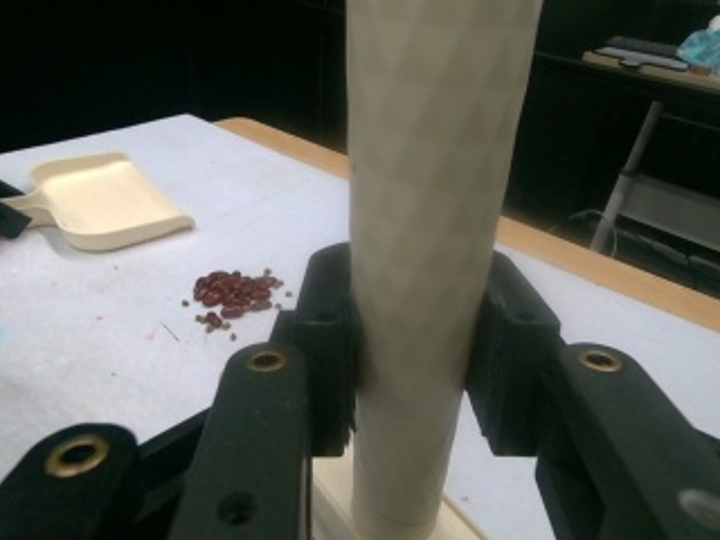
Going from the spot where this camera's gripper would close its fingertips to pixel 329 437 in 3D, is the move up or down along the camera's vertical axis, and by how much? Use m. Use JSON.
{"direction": "down", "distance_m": 0.020}

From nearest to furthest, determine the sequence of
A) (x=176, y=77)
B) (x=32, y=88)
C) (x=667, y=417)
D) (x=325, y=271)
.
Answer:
(x=667, y=417) → (x=325, y=271) → (x=32, y=88) → (x=176, y=77)

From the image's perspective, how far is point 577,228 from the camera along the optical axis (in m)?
1.736

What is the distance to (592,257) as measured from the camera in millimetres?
506

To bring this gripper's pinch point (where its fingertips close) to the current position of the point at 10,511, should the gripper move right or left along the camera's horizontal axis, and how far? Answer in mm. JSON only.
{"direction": "left", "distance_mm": 47}

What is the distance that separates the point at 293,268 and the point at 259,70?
1345 mm

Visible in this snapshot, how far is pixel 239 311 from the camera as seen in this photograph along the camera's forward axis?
0.359 meters

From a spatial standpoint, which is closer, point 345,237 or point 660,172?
point 345,237

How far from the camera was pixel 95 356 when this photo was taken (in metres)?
0.311

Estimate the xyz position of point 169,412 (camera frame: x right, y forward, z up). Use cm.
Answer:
(-10.9, 28.1, -8.2)

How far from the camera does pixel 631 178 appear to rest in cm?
149.3

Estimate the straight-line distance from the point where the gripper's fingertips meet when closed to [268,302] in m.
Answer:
0.269

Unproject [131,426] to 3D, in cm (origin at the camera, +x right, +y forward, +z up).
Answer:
(-12.7, 27.1, -8.7)

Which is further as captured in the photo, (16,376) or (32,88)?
(32,88)

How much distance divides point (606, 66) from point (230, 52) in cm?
103.6

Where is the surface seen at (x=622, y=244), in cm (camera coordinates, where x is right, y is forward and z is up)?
(100.9, 186.2, 10.0)

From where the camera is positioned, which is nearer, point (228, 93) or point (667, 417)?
point (667, 417)

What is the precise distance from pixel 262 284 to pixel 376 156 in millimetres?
330

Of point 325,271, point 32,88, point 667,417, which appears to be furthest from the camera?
point 32,88

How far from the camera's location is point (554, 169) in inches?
68.38

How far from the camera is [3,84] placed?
3.462 ft

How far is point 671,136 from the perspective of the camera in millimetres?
1417

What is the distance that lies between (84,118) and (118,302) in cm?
107.9

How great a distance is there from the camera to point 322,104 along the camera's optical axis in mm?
1567

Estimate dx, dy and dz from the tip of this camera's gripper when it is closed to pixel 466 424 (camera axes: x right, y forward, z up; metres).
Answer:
(0.055, 0.182, -0.085)

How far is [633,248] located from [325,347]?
6.657 ft

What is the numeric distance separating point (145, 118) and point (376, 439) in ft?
4.757
